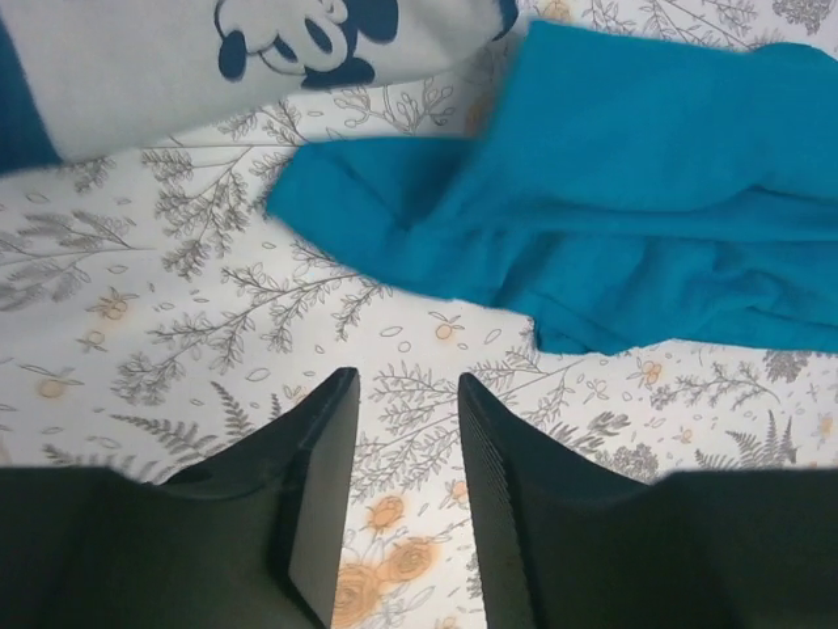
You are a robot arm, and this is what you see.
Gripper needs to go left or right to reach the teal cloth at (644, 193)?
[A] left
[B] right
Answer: B
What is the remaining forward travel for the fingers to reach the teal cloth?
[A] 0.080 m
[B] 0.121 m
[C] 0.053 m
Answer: B
